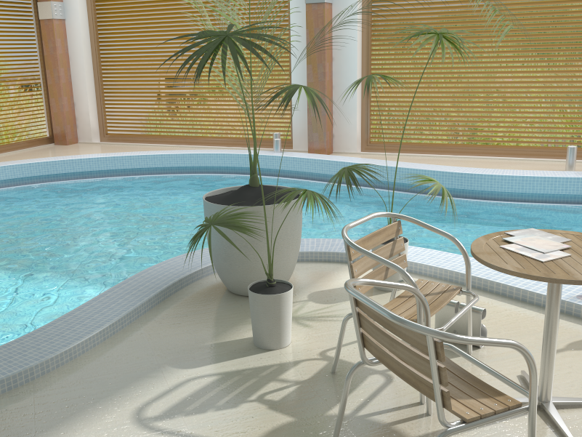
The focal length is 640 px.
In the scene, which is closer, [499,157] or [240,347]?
[240,347]

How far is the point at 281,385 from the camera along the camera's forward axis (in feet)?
10.2

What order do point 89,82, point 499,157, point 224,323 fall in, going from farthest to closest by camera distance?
point 89,82
point 499,157
point 224,323

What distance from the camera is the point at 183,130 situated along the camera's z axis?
17.2 meters

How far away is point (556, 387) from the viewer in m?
3.05

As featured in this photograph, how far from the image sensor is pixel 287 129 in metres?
17.1

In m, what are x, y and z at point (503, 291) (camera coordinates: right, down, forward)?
(1.36, 0.47, 4.16)

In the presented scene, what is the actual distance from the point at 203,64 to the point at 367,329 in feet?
4.23

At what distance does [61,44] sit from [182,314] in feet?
29.0

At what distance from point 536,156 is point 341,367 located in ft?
22.4

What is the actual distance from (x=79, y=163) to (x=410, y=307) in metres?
7.65

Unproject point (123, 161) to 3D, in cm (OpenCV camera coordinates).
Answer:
(-256, -87, 980)

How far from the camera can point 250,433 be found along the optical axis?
2719 millimetres

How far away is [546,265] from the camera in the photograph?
2561 mm

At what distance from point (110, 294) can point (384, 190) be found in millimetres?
5066

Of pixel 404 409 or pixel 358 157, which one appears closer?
pixel 404 409

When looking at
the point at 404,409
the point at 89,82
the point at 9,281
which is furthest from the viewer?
the point at 89,82

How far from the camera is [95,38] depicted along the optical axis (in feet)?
37.6

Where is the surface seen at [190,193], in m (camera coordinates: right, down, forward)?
(-1.35, -0.34, 8.64)

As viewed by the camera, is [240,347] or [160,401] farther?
[240,347]

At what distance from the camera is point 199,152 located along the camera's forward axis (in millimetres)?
9895

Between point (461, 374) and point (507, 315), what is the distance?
154 cm

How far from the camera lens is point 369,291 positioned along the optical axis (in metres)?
4.30
